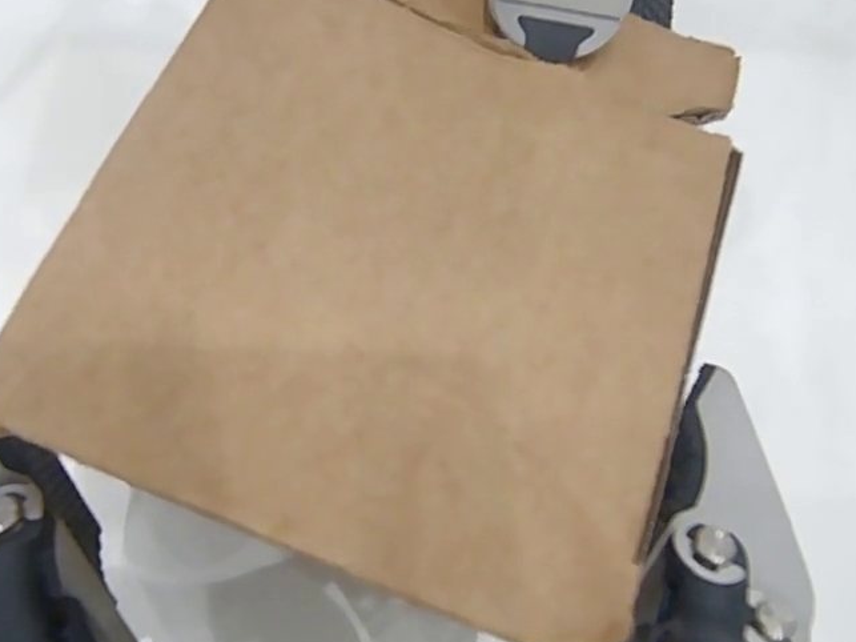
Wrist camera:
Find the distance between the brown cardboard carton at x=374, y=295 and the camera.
About 3.5 inches.
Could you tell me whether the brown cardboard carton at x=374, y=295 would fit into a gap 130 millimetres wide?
Yes.
